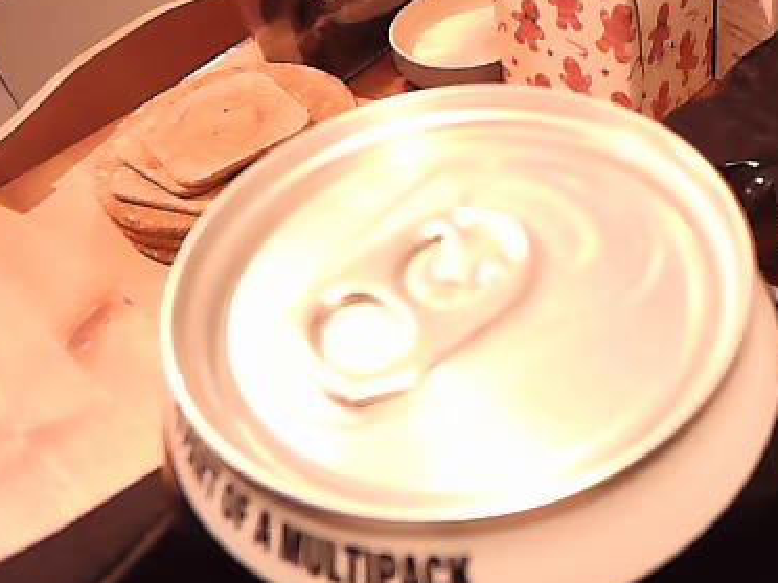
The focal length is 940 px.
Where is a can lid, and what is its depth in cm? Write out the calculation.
Position in the image: (467, 297)
Edges: (163, 333), (754, 274)
Apparent size = √((754 − 163)² + (333 − 274)²) = 594 px
True size ≈ 5.0 cm
Depth = focal length × true size / apparent size = 940 × 5.0 / 594 = 7.9 cm
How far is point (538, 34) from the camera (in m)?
0.614
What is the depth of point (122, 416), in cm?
52.7
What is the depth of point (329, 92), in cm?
67.3
